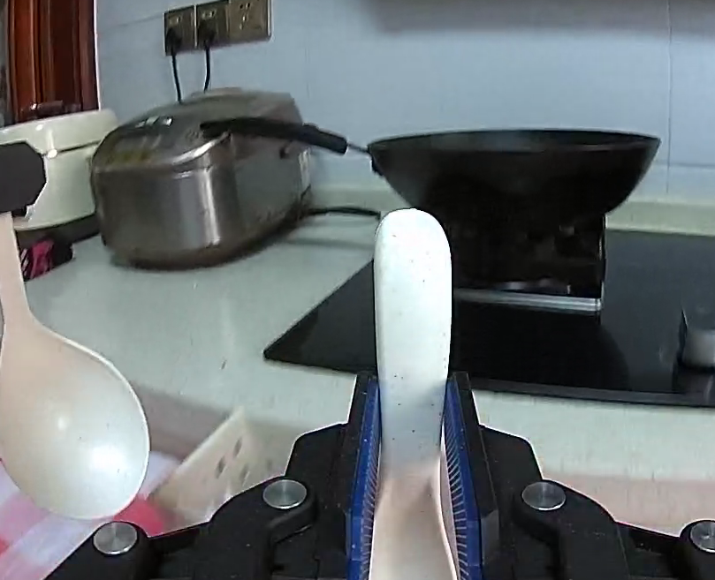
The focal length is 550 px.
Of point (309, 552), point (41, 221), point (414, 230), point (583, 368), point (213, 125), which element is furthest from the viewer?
point (41, 221)

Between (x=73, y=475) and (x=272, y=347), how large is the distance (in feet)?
1.002

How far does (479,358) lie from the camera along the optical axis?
415 millimetres

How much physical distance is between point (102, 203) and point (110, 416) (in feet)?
1.936

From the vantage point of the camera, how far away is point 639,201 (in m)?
0.760

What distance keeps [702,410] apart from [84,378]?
0.365m

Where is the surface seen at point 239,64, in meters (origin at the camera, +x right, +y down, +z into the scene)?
(-0.229, -0.418, 0.948)

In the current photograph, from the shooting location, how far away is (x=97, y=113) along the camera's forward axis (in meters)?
0.888

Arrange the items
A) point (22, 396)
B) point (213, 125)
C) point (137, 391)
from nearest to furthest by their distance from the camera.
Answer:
1. point (22, 396)
2. point (137, 391)
3. point (213, 125)

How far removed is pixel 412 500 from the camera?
0.404 ft

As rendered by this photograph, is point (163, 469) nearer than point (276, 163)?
Yes

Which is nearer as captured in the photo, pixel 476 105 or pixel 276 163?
pixel 276 163

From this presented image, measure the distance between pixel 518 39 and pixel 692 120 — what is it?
0.985ft

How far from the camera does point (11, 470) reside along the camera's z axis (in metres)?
0.139

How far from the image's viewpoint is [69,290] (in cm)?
64.5

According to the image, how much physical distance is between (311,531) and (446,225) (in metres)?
0.485

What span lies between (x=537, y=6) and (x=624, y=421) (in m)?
0.662

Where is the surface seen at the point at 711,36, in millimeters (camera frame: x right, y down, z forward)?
(526, -378, 625)

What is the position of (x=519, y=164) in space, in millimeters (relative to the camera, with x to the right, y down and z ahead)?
(131, -102, 422)

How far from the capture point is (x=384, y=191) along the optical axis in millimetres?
922

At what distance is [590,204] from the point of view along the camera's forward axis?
454 mm

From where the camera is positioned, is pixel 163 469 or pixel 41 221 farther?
pixel 41 221

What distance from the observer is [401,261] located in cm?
11.6
